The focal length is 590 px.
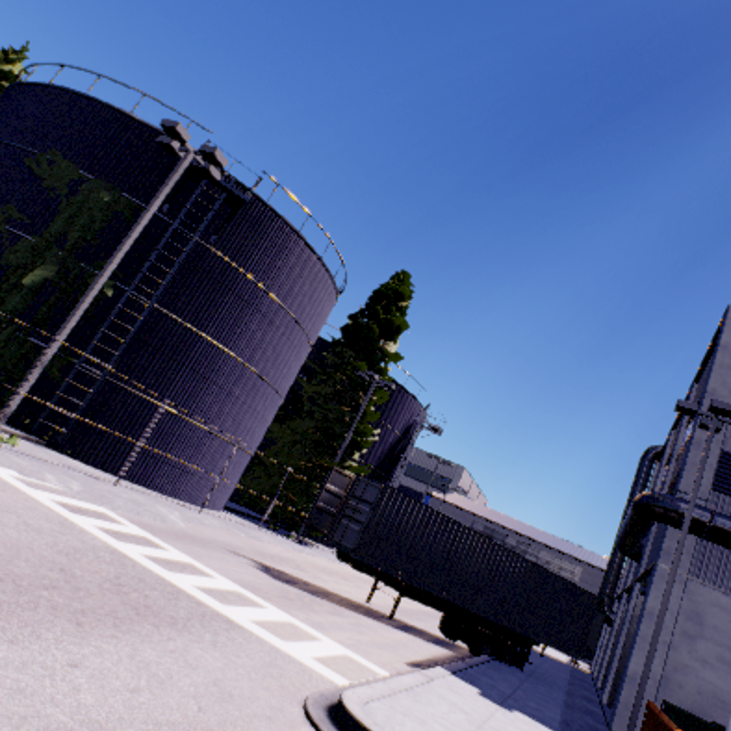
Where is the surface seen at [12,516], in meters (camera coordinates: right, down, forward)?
(-5.88, 2.49, 10.81)

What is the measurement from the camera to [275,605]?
13.9 metres

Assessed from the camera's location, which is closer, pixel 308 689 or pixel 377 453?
pixel 308 689

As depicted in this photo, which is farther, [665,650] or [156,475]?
[156,475]

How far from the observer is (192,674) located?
24.4 ft

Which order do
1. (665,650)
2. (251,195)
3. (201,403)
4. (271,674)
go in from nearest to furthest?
1. (271,674)
2. (665,650)
3. (251,195)
4. (201,403)

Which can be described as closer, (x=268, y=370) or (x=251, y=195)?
(x=251, y=195)

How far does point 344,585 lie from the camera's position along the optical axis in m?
24.6

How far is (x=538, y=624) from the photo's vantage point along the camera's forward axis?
22.1m

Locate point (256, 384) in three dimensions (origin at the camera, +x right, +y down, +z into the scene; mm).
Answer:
(-4773, 781, 27459)

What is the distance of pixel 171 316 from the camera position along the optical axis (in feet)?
77.5

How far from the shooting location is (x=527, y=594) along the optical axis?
71.8ft

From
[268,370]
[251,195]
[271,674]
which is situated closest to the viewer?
[271,674]

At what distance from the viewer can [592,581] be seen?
202 feet

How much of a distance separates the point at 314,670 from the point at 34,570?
445 cm

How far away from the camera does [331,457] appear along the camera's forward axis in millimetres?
37769

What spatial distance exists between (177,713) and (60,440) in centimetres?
1771

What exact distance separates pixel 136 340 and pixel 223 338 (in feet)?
11.2

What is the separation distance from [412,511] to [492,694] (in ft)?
22.0

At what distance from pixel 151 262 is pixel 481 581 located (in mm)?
16731

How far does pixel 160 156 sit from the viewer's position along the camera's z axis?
2364 centimetres

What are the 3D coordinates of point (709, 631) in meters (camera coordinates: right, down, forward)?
(10.73, 8.22, 18.19)

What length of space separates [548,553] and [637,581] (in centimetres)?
4045
